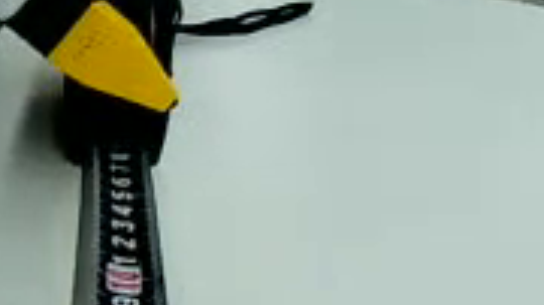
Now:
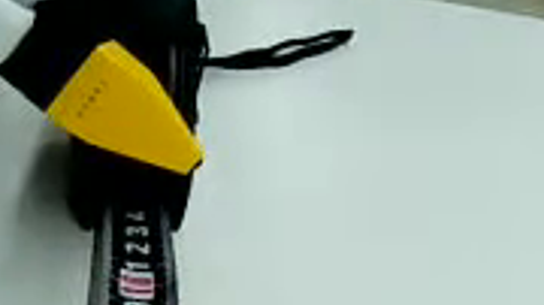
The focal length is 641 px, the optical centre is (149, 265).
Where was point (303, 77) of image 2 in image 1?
[275, 45]
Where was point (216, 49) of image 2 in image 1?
[188, 17]
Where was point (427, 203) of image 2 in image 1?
[383, 151]
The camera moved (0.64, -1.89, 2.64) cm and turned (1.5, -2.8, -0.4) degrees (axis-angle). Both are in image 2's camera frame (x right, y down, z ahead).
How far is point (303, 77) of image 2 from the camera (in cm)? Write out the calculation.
In image 1: (275, 45)
Lens distortion: too large to triangulate
Depth by eye ≈ 34.5 cm
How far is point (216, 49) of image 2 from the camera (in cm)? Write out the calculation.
In image 1: (188, 17)
Lens distortion: too large to triangulate
Depth by eye ≈ 37.4 cm
